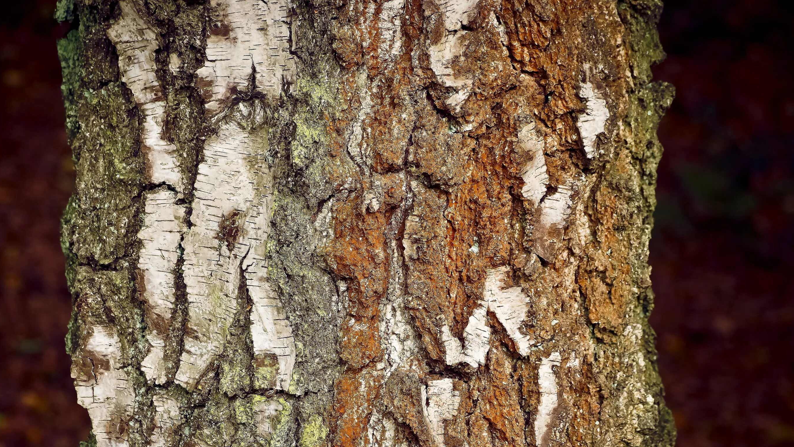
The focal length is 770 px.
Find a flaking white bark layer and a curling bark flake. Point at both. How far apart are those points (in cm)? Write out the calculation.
Flaking white bark layer: at (229, 255), depth ~ 42.2 cm
Curling bark flake: at (106, 395), depth ~ 44.2 cm
Difference in the image plane ~ 10.8 cm
Depth difference = 44.2 - 42.2 = 2.0 cm
Straight-line distance = sqrt(difference in the image plane**2 + depth difference**2) = sqrt(10.8**2 + 2.0**2) = 11.0 cm
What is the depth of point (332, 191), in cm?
41.9
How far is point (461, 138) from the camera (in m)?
0.412
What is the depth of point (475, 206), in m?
0.419
